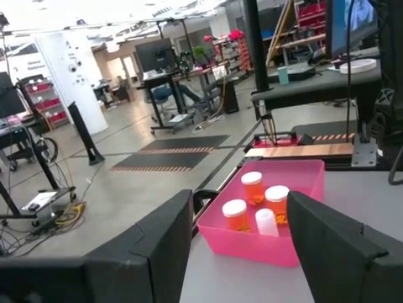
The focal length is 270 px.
**Question:** How far does the camera sit from the pink bin near (234, 247)?
**Answer:** Roughly 46 centimeters.

**Question:** distance from camera to the spot at pixel (43, 181)?
**Answer:** Roughly 370 centimeters.

**Question:** Find the depth of the spot at pixel (28, 200).
**Answer:** Roughly 321 centimeters.

**Question:** Which is the more faraway one, the spot at pixel (84, 89) or the spot at pixel (88, 210)?
**Answer:** The spot at pixel (84, 89).

**Question:** If I drew a straight line from the pink bin near (234, 247) to the spot at pixel (43, 181), how long would it be?
**Answer:** Roughly 390 centimeters.

**Question:** What's the camera's distance to the spot at pixel (398, 230)?
**Answer:** Roughly 41 centimeters.

**Question:** How distant is the spot at pixel (88, 210) from the spot at pixel (28, 200)?
**Answer:** Roughly 97 centimeters.

